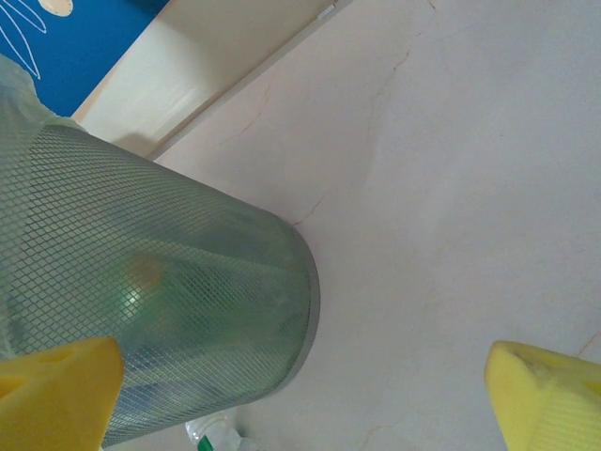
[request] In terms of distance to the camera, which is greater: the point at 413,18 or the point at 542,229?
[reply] point at 413,18
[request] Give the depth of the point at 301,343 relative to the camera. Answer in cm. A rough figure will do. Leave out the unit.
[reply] 35
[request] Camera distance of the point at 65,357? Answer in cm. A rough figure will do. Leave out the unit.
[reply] 8
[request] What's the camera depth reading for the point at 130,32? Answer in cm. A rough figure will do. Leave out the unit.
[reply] 46
